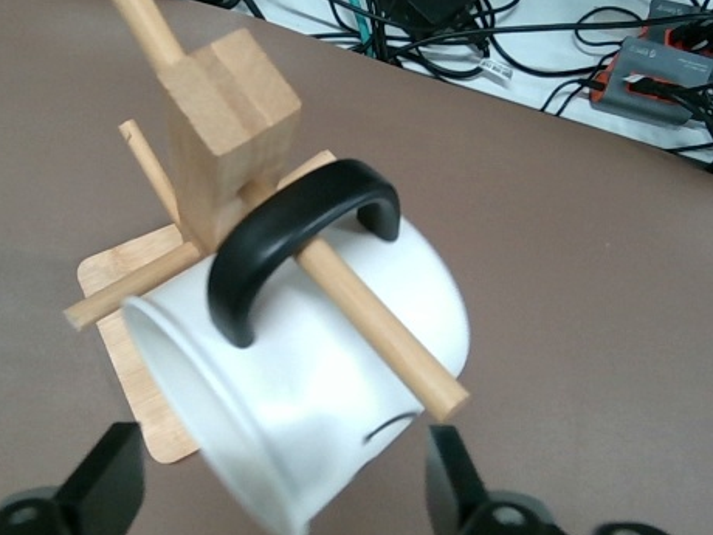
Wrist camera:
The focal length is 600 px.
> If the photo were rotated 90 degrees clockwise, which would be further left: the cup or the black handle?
the cup
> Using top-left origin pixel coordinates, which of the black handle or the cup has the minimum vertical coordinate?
the black handle
